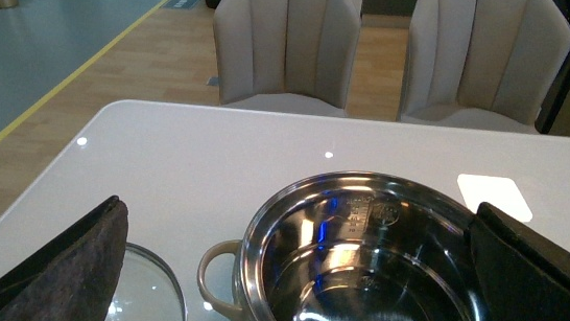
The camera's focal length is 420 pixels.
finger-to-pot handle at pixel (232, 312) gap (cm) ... 27.1
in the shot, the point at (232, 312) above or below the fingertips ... below
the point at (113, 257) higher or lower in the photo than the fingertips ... lower
